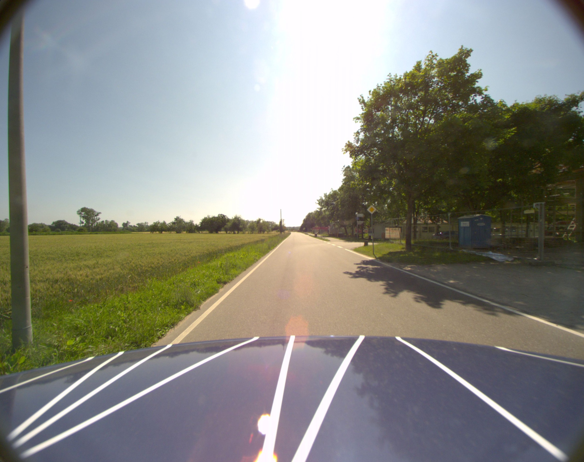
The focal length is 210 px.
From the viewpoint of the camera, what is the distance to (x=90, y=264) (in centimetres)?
807

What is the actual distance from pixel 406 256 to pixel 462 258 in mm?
2455

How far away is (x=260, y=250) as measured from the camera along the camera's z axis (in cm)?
1440

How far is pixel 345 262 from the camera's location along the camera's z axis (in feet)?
35.3

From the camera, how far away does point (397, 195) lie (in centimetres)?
1103

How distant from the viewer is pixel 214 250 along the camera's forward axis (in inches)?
458

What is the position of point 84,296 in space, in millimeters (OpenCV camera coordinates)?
(-4442, 1335, 4363)

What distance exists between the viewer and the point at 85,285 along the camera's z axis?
15.5ft

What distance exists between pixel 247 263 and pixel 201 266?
6.87ft

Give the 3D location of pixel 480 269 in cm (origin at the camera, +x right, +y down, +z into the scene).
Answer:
(672, 131, 735)

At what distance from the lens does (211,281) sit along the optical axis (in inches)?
249

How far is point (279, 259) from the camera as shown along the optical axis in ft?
39.9

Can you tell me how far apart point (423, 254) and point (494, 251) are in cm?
617

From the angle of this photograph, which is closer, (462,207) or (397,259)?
(397,259)

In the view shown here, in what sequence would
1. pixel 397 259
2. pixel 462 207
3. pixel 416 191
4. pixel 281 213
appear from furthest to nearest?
pixel 281 213 > pixel 462 207 > pixel 416 191 > pixel 397 259

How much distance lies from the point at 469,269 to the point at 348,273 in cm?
436

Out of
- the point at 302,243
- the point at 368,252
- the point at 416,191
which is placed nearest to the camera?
the point at 416,191

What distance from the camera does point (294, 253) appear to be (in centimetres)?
1507

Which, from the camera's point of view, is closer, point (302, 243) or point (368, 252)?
point (368, 252)

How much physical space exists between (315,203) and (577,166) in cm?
4707

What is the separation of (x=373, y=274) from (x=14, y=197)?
336 inches

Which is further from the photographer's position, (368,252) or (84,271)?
(368,252)

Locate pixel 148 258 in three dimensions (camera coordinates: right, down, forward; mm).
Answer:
(-6032, 1059, 8526)
